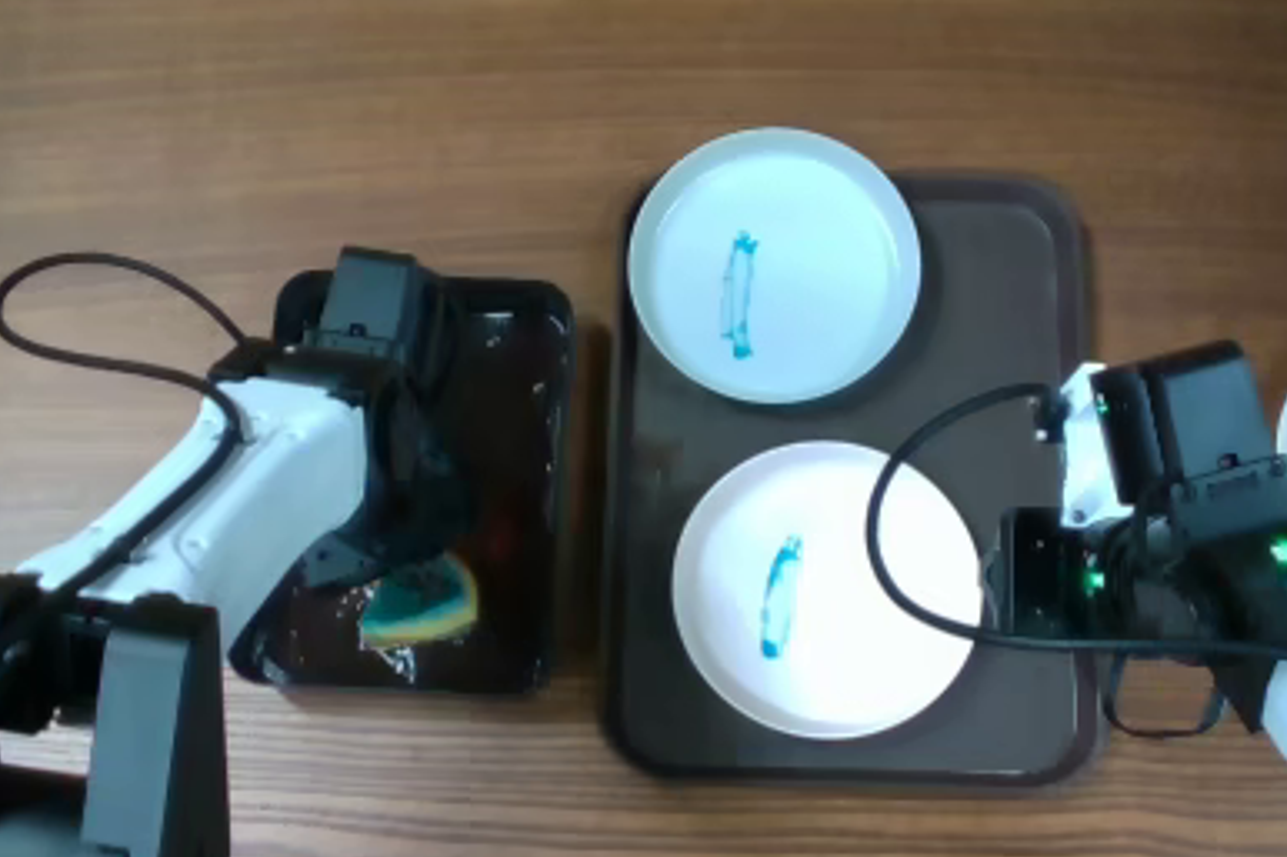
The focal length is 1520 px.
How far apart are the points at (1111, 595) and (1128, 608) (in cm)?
0.9
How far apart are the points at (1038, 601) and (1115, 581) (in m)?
0.050
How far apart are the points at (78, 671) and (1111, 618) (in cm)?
43.4
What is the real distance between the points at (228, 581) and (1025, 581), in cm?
36.9
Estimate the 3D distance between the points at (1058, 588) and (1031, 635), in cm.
2.6
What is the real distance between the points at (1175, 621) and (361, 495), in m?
0.337
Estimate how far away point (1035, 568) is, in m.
0.716
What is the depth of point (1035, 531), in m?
0.716
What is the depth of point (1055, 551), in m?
0.718
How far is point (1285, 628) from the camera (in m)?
0.530
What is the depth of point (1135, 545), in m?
0.669
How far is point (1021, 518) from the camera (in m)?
0.714
